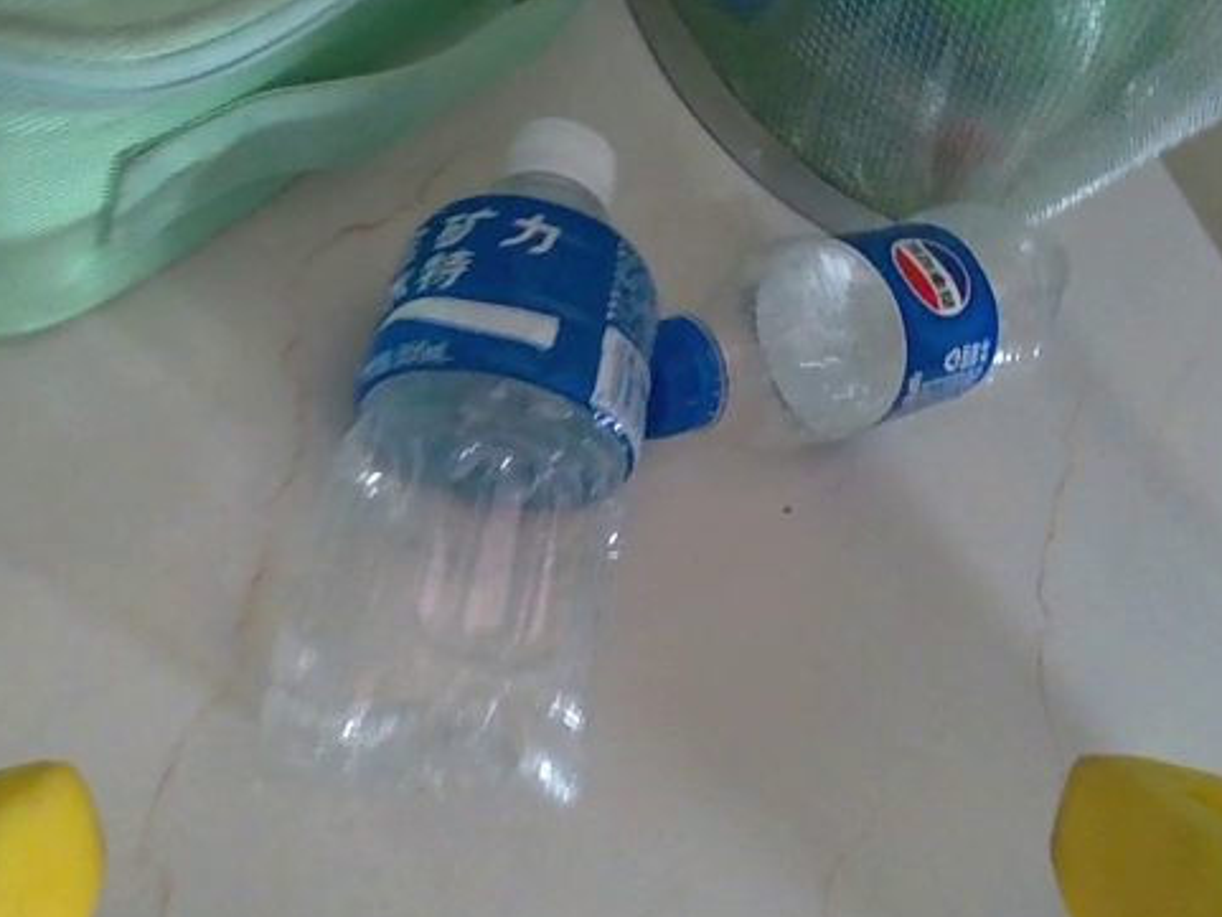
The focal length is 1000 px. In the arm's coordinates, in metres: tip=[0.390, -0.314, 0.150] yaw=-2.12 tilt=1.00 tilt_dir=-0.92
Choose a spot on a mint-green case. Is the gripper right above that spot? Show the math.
Mint-green case: pixel (77, 62)
Spot straight below the gripper: (255, 875)
Gap right in the image ≈ -0.059 m
Gap up in the image ≈ 0.101 m
Image right, in the arm's axes = (cos(yaw), sin(yaw)) = (cos(-2.12), sin(-2.12)) = (-0.522, -0.853)
Image up, in the arm's axes = (-sin(yaw), cos(yaw)) = (0.853, -0.522)
Move = gap right × image right + gap up × image up = -0.059 × (-0.522, -0.853) + 0.101 × (0.853, -0.522) = (0.117, -0.002) m
Goal = tip + move = (0.390, -0.314) + (0.117, -0.002) = (0.507, -0.316) m
Distance to move = √(0.117² + (-0.002)²) = 0.117 m
Lined up (within 0.02 m)? 0.117 ≥ 0.02, so no
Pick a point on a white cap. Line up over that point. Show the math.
White cap: pixel (565, 156)
Spot straight below the gripper: (255, 875)
Gap right in the image ≈ 0.043 m
Gap up in the image ≈ 0.159 m
Image right, in the arm's axes = (cos(yaw), sin(yaw)) = (cos(-2.12), sin(-2.12)) = (-0.522, -0.853)
Image up, in the arm's axes = (-sin(yaw), cos(yaw)) = (0.853, -0.522)
Move = gap right × image right + gap up × image up = 0.043 × (-0.522, -0.853) + 0.159 × (0.853, -0.522) = (0.113, -0.120) m
Goal = tip + move = (0.390, -0.314) + (0.113, -0.120) = (0.503, -0.434) m
Distance to move = √(0.113² + (-0.120)²) = 0.165 m
Lined up already (within 0.02 m)? 0.165 ≥ 0.02, so no
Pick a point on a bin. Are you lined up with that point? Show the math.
Bin: pixel (964, 11)
Spot straight below the gripper: (255, 875)
Gap right in the image ≈ 0.146 m
Gap up in the image ≈ 0.218 m
Image right, in the arm's axes = (cos(yaw), sin(yaw)) = (cos(-2.12), sin(-2.12)) = (-0.522, -0.853)
Image up, in the arm's axes = (-sin(yaw), cos(yaw)) = (0.853, -0.522)
Move = gap right × image right + gap up × image up = 0.146 × (-0.522, -0.853) + 0.218 × (0.853, -0.522) = (0.110, -0.238) m
Goal = tip + move = (0.390, -0.314) + (0.110, -0.238) = (0.500, -0.552) m
Distance to move = √(0.110² + (-0.238)²) = 0.262 m
Lined up (within 0.02 m)? 0.262 ≥ 0.02, so no
